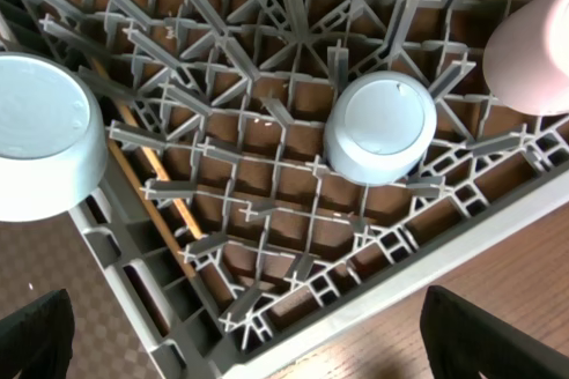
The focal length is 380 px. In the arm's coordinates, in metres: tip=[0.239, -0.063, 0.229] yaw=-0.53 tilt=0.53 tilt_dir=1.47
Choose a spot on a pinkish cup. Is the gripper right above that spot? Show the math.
Pinkish cup: at (552, 64)
Going straight down, the gripper lands at: (315, 236)
Offset right in the picture ~ 0.123 m
Offset up in the picture ~ 0.098 m
Picture right, in the arm's axes = (cos(yaw), sin(yaw)) = (cos(-0.53), sin(-0.53)) = (0.863, -0.506)
Picture up, in the arm's axes = (-sin(yaw), cos(yaw)) = (0.506, 0.863)
Move = offset right * picture right + offset up * picture up = 0.123 * (0.863, -0.506) + 0.098 * (0.506, 0.863) = (0.156, 0.022) m
Goal = tip + move = (0.239, -0.063) + (0.156, 0.022) = (0.395, -0.041) m
Distance to move = sqrt(0.156**2 + 0.022**2) = 0.158 m
Lined up (within 0.02 m)? 0.158 >= 0.02, so no
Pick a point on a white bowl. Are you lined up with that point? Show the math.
White bowl: at (13, 145)
Going straight down, the gripper lands at: (315, 236)
Offset right in the picture ~ -0.168 m
Offset up in the picture ~ 0.064 m
Picture right, in the arm's axes = (cos(yaw), sin(yaw)) = (cos(-0.53), sin(-0.53)) = (0.863, -0.506)
Picture up, in the arm's axes = (-sin(yaw), cos(yaw)) = (0.506, 0.863)
Move = offset right * picture right + offset up * picture up = -0.168 * (0.863, -0.506) + 0.064 * (0.506, 0.863) = (-0.113, 0.140) m
Goal = tip + move = (0.239, -0.063) + (-0.113, 0.140) = (0.126, 0.077) m
Distance to move = sqrt((-0.113)**2 + 0.140**2) = 0.180 m
Lined up (within 0.02 m)? 0.180 >= 0.02, so no
